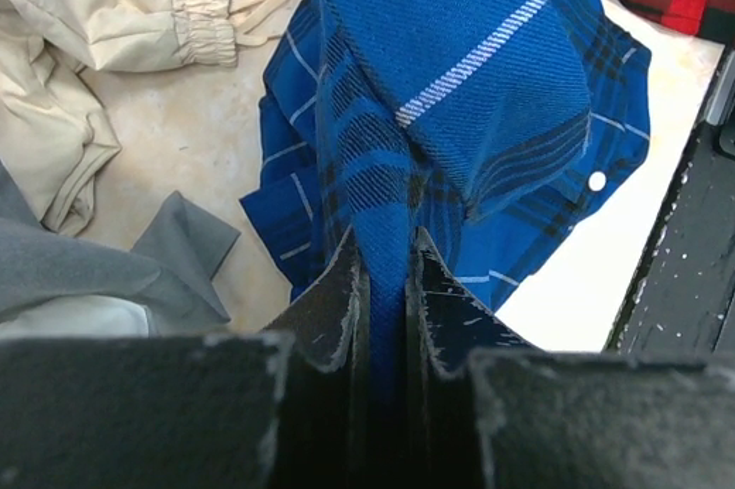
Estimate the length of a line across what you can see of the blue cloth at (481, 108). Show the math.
Physical span: about 29.2 cm
Edge pixels: (260, 108), (646, 108)
Apparent span = 646 - 260 = 386 px
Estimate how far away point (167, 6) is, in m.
0.43
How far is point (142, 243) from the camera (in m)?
0.43
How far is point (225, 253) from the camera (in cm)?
42.8
